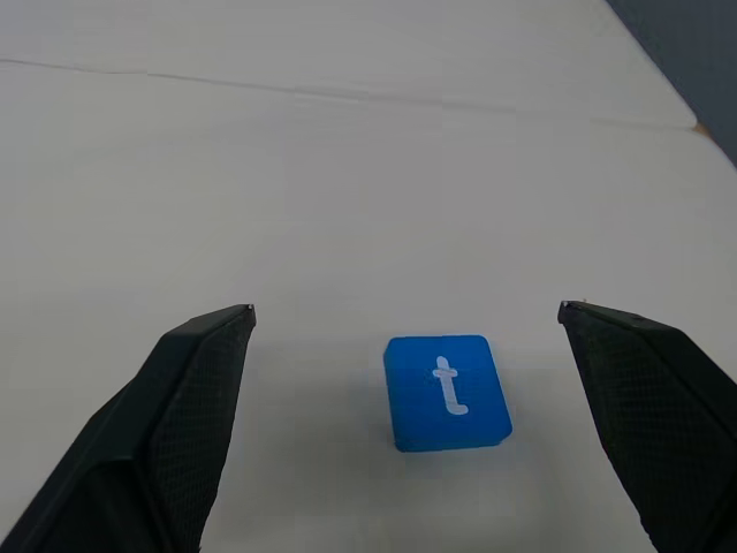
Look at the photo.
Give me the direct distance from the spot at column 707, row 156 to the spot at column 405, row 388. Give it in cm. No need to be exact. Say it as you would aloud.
Twenty-four centimetres.
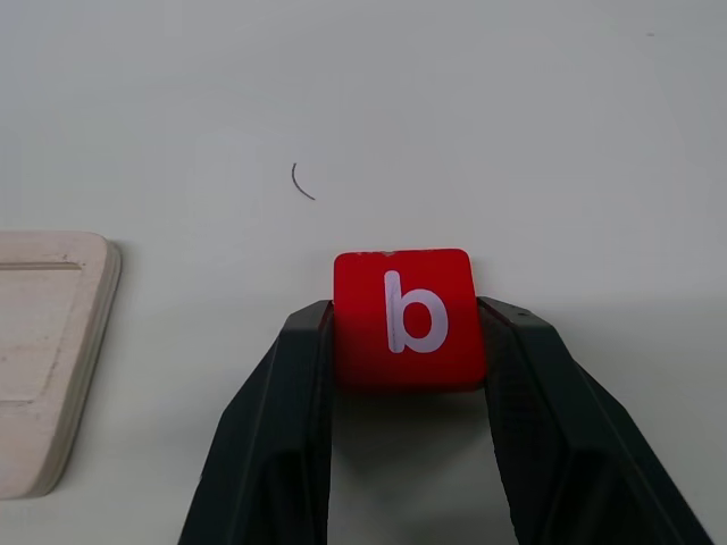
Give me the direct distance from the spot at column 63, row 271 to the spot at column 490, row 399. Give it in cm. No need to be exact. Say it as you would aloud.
Eleven centimetres.
